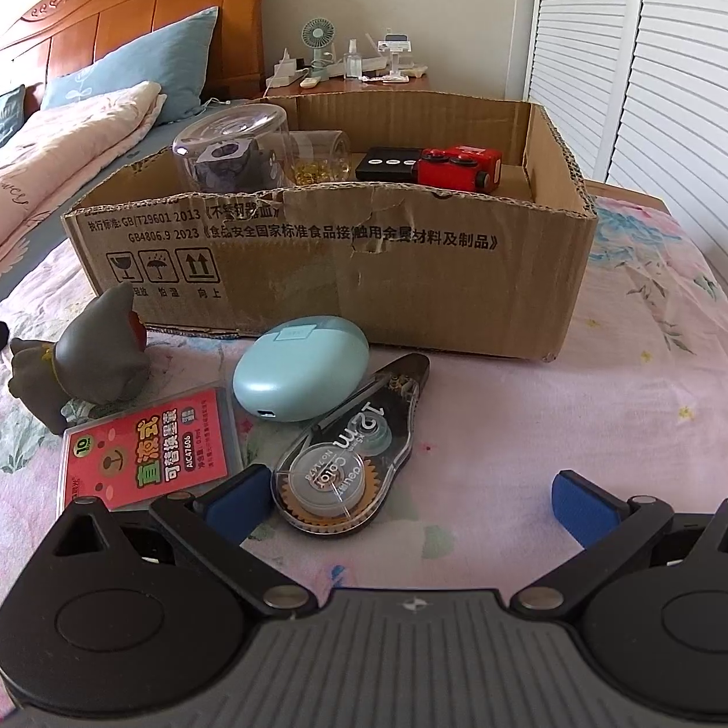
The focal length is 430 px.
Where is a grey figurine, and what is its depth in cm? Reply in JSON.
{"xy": [90, 357], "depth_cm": 14.6}
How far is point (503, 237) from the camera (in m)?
0.146
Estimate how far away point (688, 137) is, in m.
0.402
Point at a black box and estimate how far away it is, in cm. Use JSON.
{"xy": [386, 163], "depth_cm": 30.5}
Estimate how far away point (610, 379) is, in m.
0.188
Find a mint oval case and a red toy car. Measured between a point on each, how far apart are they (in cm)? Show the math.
Mint oval case: at (301, 369), depth ≈ 14.7 cm
Red toy car: at (458, 166), depth ≈ 26.2 cm
Offset across the image ≈ 15.1 cm
Depth offset = 26.2 - 14.7 = 11.5 cm
Total distance = √(offset across the image² + depth offset²) = √(15.1² + 11.5²) = 19.0 cm
